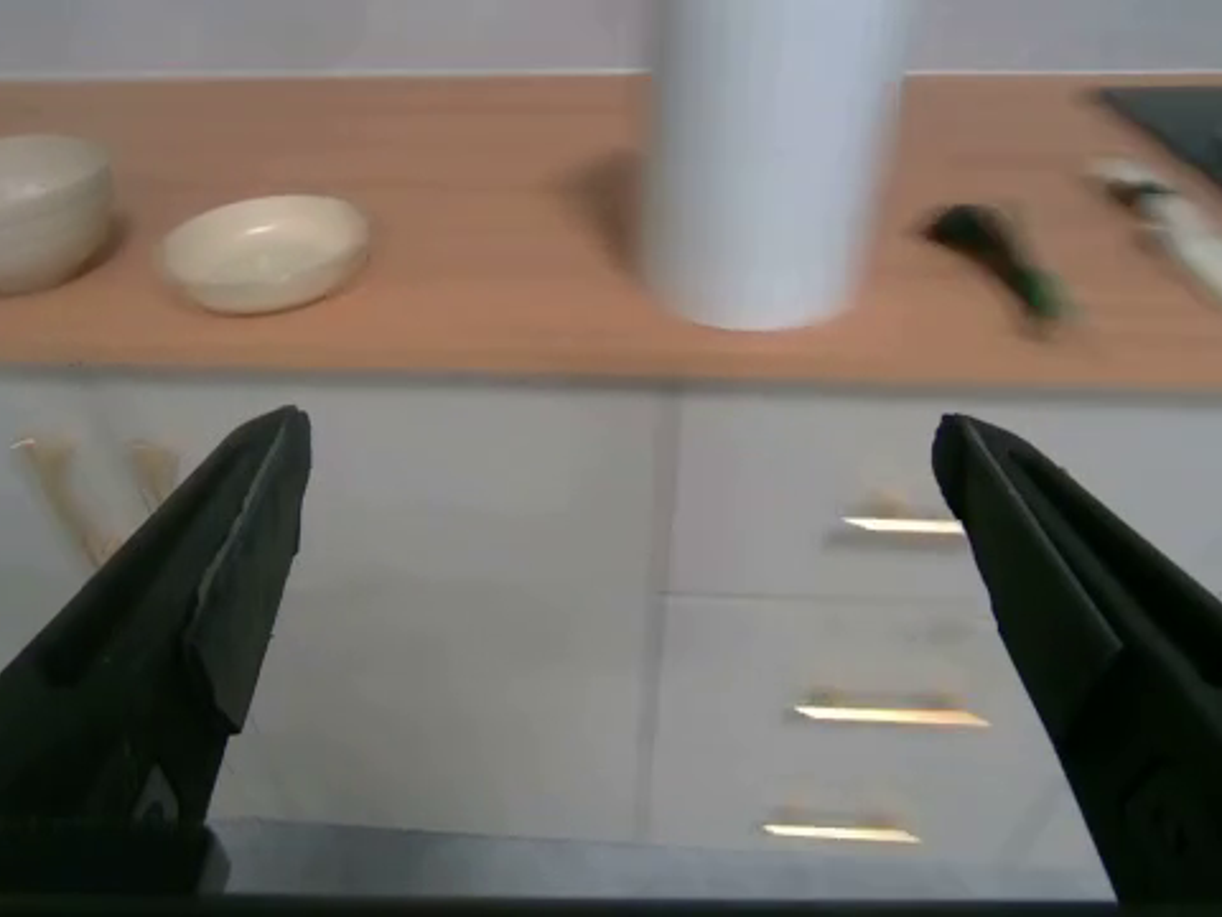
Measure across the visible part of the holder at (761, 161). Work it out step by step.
Actual span ≈ 13.1 cm
Edge pixels: (646, 155), (882, 169)
Span in the image = √((882 − 646)² + (169 − 155)²) = 236 px
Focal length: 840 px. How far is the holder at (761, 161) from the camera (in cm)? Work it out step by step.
Depth = focal length × actual span / span in the image = 840 × 13.1 / 236 = 46.6 cm
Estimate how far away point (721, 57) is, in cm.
41.2
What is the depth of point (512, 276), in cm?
55.2
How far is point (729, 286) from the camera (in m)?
0.48
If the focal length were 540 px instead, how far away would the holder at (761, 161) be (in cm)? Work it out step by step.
Depth = focal length × actual span / span in the image = 540 × 13.1 / 236 = 30.0 cm
